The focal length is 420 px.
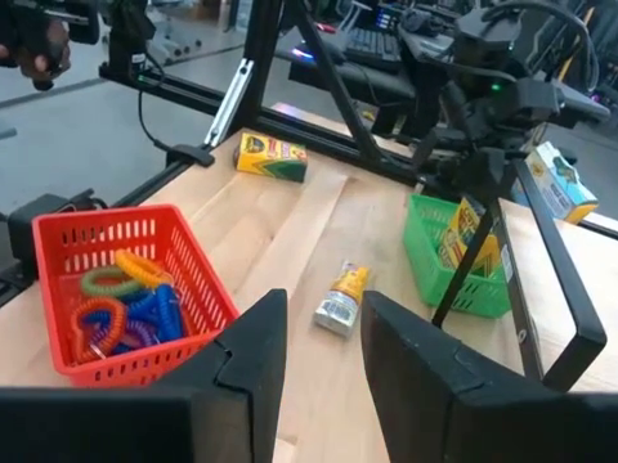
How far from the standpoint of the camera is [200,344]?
274 mm

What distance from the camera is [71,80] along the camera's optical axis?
2800mm

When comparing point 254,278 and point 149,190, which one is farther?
point 149,190

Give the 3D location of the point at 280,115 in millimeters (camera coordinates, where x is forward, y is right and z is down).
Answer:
(738, -52, -206)

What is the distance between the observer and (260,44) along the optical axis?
0.636 m

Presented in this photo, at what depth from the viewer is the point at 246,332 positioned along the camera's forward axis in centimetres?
7.7

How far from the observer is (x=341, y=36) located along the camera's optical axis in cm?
120.2

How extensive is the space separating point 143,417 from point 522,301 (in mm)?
235

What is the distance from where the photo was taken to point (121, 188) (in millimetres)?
1934

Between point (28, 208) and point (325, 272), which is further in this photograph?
point (325, 272)

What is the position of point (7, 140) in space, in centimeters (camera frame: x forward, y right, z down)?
(199.6, -149.9, -45.0)

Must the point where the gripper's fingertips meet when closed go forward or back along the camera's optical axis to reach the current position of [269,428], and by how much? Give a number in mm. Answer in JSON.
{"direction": "back", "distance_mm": 35}

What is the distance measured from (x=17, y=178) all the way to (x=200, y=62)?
2.369 meters

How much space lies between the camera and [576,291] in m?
0.185

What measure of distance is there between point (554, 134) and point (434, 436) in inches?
216.44

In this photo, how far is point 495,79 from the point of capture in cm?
46.4

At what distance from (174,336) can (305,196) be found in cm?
31.6

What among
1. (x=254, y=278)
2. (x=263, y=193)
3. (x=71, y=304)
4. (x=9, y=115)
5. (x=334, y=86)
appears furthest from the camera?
(x=9, y=115)

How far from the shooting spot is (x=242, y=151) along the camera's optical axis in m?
0.572

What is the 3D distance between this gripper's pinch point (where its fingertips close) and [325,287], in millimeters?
317

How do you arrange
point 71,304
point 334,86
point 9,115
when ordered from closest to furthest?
point 71,304 → point 334,86 → point 9,115

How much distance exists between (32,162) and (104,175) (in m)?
0.327

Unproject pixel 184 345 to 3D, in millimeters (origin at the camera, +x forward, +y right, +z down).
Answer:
(264, -80, 73)

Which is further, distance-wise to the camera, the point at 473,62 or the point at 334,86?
the point at 334,86

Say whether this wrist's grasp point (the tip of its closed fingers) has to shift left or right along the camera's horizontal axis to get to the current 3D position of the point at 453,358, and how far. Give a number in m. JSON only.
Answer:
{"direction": "right", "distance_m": 0.018}

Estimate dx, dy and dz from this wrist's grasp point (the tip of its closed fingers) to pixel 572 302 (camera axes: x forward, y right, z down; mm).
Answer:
(68, 104, 11)

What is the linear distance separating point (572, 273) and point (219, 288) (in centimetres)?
21.6
